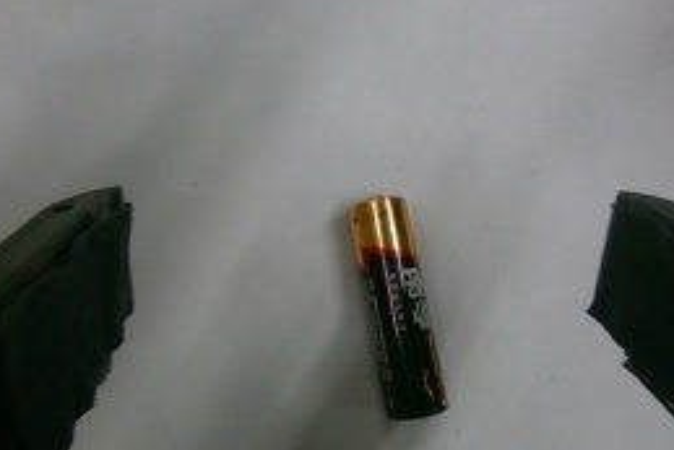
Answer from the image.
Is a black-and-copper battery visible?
yes
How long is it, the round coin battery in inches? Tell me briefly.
I don't see any round coin battery in this image.
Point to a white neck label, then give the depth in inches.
I can't spot any white neck label.
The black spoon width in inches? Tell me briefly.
I can't spot any black spoon.
